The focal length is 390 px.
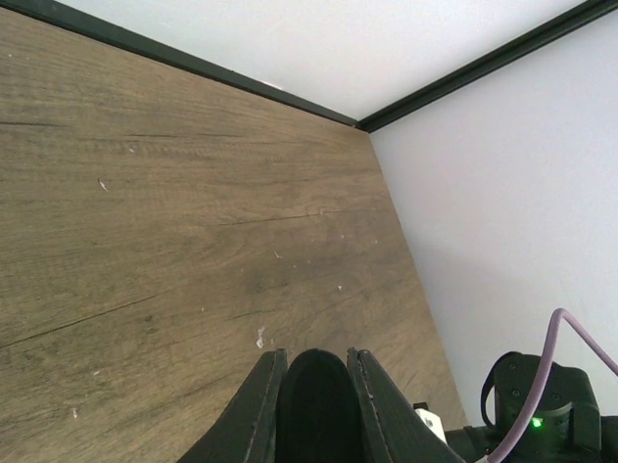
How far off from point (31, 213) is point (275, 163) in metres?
0.290

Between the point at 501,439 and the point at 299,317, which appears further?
the point at 299,317

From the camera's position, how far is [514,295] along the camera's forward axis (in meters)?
0.744

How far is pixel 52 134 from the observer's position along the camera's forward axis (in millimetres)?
268

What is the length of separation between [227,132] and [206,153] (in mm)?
52

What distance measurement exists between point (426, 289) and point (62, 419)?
729mm

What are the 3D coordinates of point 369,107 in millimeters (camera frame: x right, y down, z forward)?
(127, -259, 800)

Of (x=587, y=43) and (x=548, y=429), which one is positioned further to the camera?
(x=587, y=43)

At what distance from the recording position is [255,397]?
67 mm

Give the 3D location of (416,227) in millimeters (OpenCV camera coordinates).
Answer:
(234, -8, 830)

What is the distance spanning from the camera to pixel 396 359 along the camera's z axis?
58.2 cm

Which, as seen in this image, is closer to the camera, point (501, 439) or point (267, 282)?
point (501, 439)

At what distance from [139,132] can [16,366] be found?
20.0 cm

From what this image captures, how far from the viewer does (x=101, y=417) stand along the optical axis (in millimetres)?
234

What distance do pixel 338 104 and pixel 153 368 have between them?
23.58 inches

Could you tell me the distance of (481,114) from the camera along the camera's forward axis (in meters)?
0.751

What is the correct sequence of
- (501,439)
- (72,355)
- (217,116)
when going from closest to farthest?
(72,355) < (501,439) < (217,116)

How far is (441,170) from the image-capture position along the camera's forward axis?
2.618ft

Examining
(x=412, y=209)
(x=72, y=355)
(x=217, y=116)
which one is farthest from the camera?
(x=412, y=209)

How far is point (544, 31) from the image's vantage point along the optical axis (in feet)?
2.208

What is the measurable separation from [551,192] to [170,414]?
2.374 feet

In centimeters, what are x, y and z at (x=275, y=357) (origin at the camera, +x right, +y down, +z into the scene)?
(-0.7, 2.8, 8.4)

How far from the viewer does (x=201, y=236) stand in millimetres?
349
